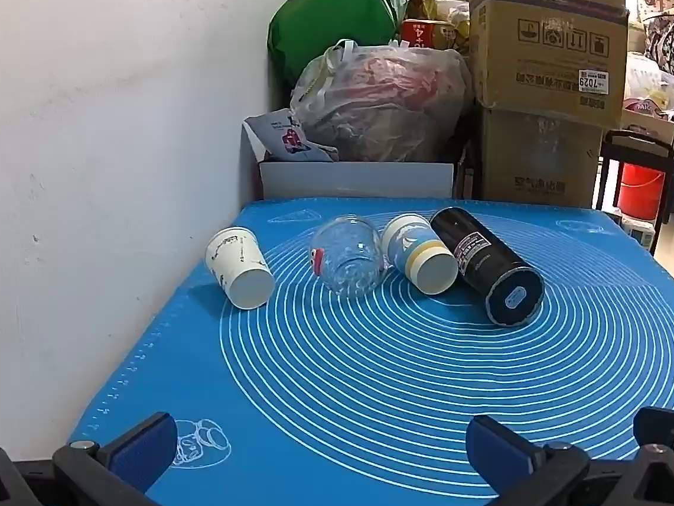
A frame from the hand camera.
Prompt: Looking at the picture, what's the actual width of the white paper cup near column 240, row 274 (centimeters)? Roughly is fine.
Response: About 6 centimeters

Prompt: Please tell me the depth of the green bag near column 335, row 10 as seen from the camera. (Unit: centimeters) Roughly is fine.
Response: About 75 centimeters

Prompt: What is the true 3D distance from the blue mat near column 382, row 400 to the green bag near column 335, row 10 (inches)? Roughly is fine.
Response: About 31 inches

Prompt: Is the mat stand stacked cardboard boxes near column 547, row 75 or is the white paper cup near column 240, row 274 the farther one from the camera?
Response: The mat stand stacked cardboard boxes

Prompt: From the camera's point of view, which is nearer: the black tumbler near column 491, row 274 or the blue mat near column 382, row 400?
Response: The blue mat

